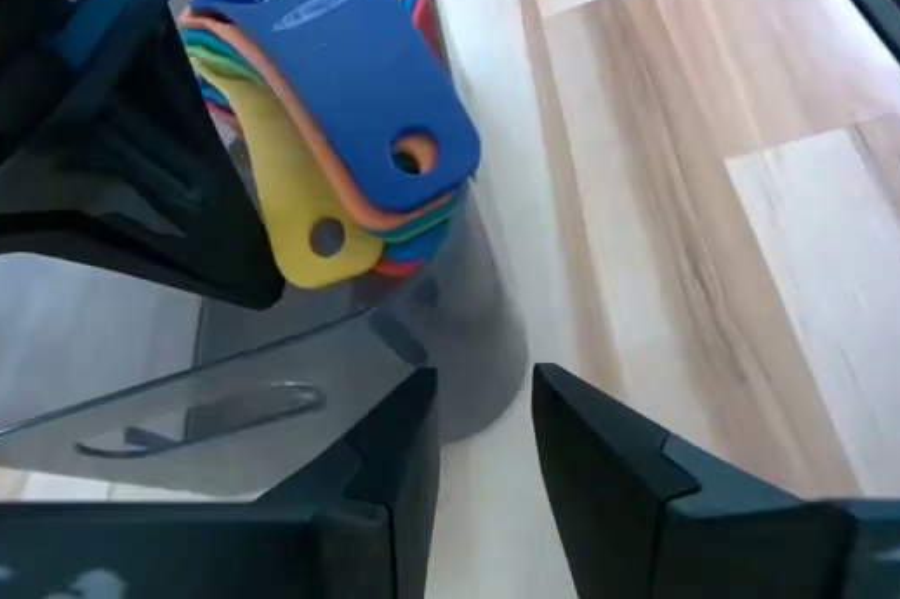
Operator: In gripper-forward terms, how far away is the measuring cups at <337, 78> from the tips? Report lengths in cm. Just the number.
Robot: 3.8
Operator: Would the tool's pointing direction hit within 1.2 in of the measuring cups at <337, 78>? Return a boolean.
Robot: False
